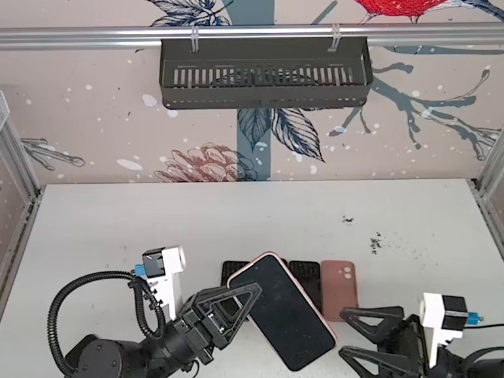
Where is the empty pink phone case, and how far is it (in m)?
(339, 278), 1.061 m
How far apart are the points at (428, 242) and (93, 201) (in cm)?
83.9
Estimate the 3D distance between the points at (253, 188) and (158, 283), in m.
0.72
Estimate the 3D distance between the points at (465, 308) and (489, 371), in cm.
8.3
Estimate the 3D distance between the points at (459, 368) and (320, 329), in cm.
18.2
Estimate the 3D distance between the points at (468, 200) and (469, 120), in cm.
20.9
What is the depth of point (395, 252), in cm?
111.4
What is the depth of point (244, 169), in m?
1.27
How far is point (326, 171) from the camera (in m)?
1.27
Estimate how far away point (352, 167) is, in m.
1.26
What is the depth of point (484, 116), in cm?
113.6
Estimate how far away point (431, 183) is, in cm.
126.4
